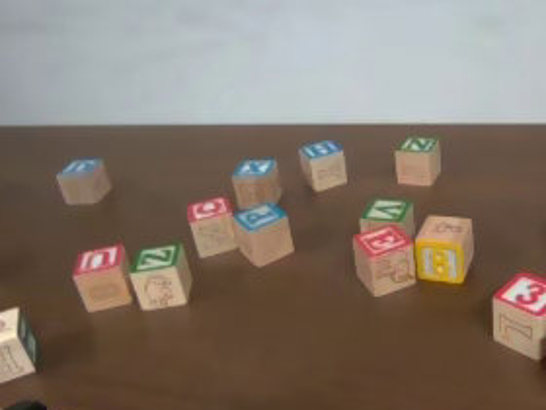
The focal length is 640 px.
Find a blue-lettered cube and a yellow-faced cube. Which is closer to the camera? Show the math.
Blue-lettered cube: at (264, 233), depth ≈ 44.1 cm
Yellow-faced cube: at (445, 237), depth ≈ 39.9 cm
Comparison: 39.9 < 44.1
Closer: yellow-faced cube
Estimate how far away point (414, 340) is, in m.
0.365
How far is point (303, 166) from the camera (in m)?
0.542
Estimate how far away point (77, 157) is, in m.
0.664
